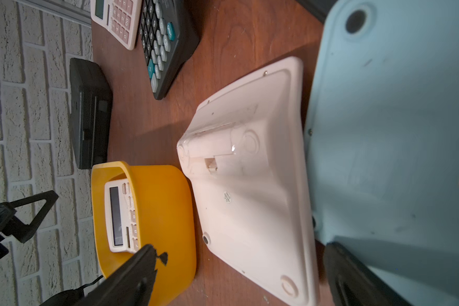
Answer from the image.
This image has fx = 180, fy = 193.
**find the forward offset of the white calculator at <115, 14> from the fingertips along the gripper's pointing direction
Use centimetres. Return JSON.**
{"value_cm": 31.8}

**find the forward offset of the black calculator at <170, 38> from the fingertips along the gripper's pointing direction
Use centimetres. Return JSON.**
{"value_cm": 14.1}

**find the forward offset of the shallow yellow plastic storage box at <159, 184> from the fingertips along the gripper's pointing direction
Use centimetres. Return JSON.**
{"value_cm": 8.9}

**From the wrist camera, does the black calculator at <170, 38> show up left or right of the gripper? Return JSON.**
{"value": "left"}

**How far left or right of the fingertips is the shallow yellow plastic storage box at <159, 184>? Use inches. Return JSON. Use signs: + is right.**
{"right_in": -3.5}

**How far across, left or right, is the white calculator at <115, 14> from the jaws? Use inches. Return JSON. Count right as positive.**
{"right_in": -9.0}

